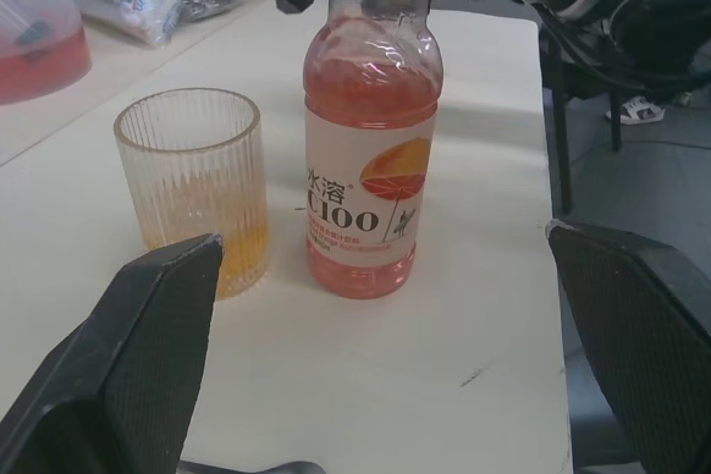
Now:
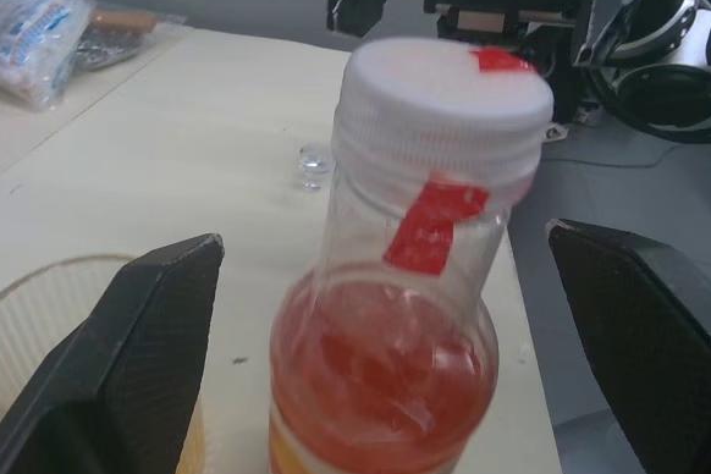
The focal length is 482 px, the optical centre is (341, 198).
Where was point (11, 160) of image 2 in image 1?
[132, 80]
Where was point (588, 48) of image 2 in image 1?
moved
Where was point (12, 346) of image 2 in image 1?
[141, 137]
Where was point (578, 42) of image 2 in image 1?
moved
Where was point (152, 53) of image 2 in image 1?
[243, 9]
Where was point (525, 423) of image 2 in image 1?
[535, 264]
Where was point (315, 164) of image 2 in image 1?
hidden
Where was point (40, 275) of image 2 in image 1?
[160, 95]
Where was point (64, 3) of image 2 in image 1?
out of view
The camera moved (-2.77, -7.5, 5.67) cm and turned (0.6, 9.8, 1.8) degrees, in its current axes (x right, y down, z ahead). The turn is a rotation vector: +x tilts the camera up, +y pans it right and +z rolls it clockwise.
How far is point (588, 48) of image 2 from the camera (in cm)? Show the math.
Same point in image 1: it moved, so can't triangulate
Depth by eye ≈ 12.9 cm
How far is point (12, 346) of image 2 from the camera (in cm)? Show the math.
Same point in image 1: (141, 137)
Lens distortion: small
Without the rotation = (141, 137) rotated by (-0.6, -9.8, -1.8) degrees = (34, 145)
Parallax in y = 145 - 346 = -201 px
Pixels from centre = 145 - 198 = -53 px
Depth = (focal length · move down - pixels from centre · move ahead) / parallax = (482 · (-7.5) - (-53) · 5.67) / (-201) = (-3615 - (-300.51)) / (-201) = -3314.49 / (-201) = 16.5 cm
